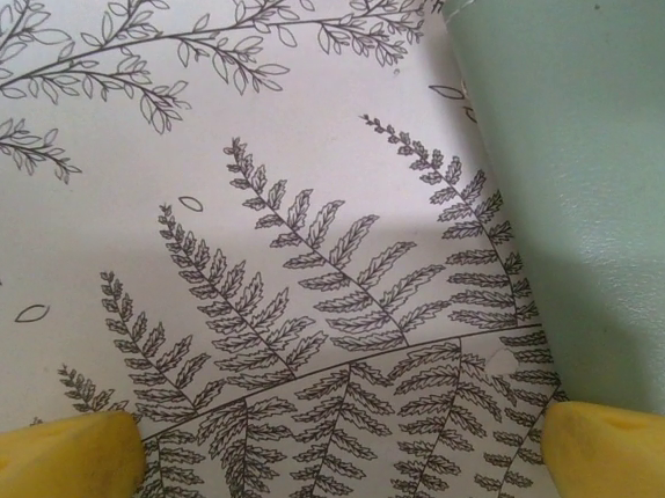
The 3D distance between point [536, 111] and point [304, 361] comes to 6.8 centimetres.
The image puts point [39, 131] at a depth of 9.3 centimetres.
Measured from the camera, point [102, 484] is 7.7 centimetres away.
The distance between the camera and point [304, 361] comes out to 9.5 centimetres.
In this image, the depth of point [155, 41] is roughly 9.5 centimetres.
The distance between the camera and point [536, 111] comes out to 8.6 centimetres.
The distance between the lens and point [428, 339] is 9.6 centimetres.
